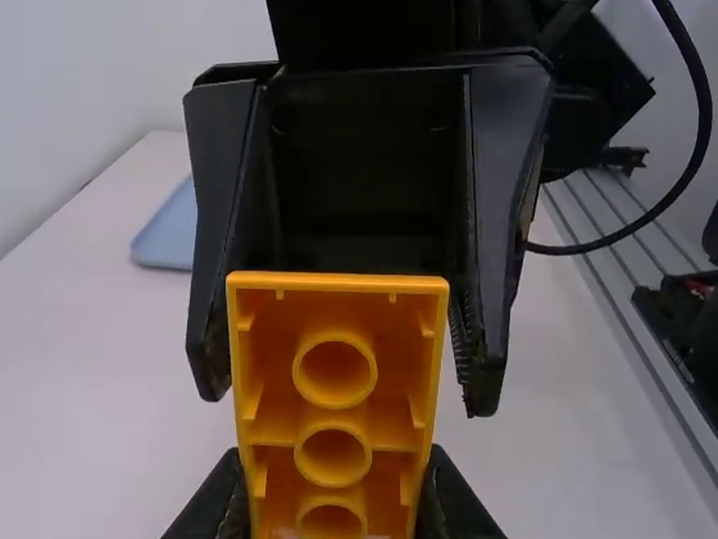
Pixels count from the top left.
What lateral offset separates the yellow-orange hard plastic block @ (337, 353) from the gripper's fingertips?
0.003 metres right.

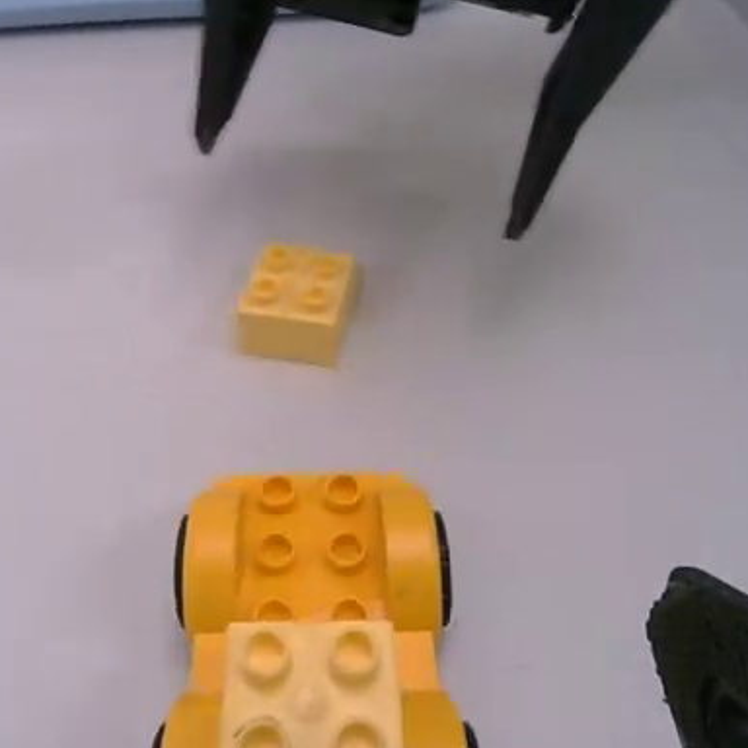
What lateral offset separates the pale yellow block @ (299, 297) from the gripper's fingertips?
0.005 metres right.

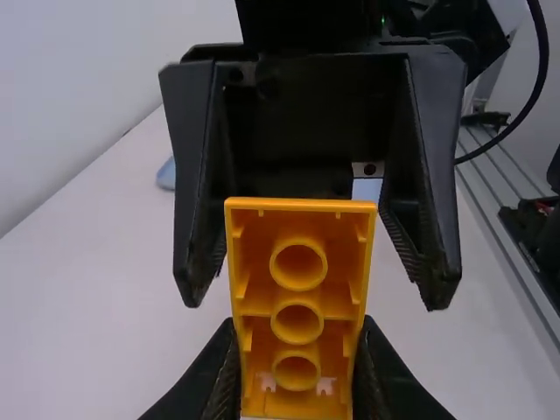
What lateral offset separates the yellow-orange hard plastic block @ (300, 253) from the gripper's fingertips?
0.003 metres right.

